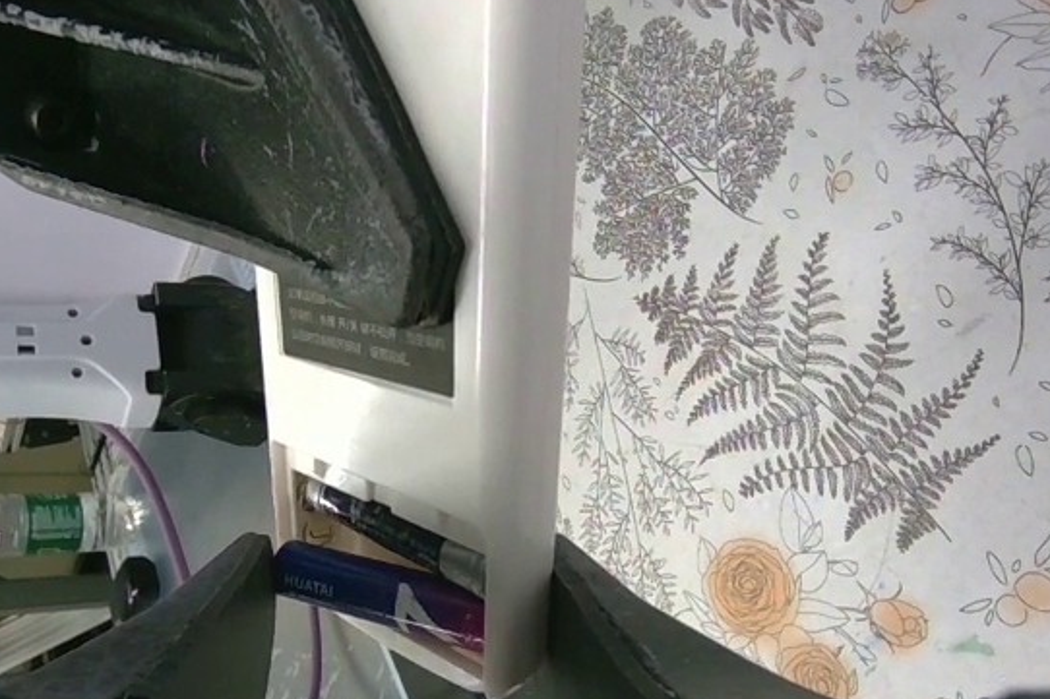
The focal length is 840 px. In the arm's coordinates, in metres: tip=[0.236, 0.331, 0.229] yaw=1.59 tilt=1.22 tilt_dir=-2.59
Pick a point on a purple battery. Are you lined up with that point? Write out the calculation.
Purple battery: pixel (369, 589)
Going straight down, the gripper lands at: (404, 546)
Error right in the image ≈ 0.008 m (as if seen from straight overhead; perspective puts the point's pixel left of the landing spot)
Error up in the image ≈ -0.006 m
Image right, in the arm's axes = (cos(yaw), sin(yaw)) = (cos(1.59), sin(1.59)) = (-0.019, 1.000)
Image up, in the arm's axes = (-sin(yaw), cos(yaw)) = (-1.000, -0.019)
Move = error right · image right + error up · image up = 0.008 · (-0.019, 1.000) + (-0.006) · (-1.000, -0.019) = (0.006, 0.008) m
Goal = tip + move = (0.236, 0.331) + (0.006, 0.008) = (0.242, 0.339) m
Length of the move = √(0.006² + 0.008²) = 0.010 m
Lined up (within 0.02 m)? 0.010 < 0.02, so yes
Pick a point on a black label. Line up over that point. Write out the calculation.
Black label: pixel (398, 355)
Going straight down, the gripper lands at: (404, 546)
Error right in the image ≈ 0.029 m
Error up in the image ≈ 0.027 m
Image right, in the arm's axes = (cos(yaw), sin(yaw)) = (cos(1.59), sin(1.59)) = (-0.019, 1.000)
Image up, in the arm's axes = (-sin(yaw), cos(yaw)) = (-1.000, -0.019)
Move = error right · image right + error up · image up = 0.029 · (-0.019, 1.000) + 0.027 · (-1.000, -0.019) = (-0.028, 0.028) m
Goal = tip + move = (0.236, 0.331) + (-0.028, 0.028) = (0.208, 0.359) m
Length of the move = √((-0.028)² + 0.028²) = 0.040 m
Lined up before the move (within 0.02 m)? 0.040 ≥ 0.02, so no
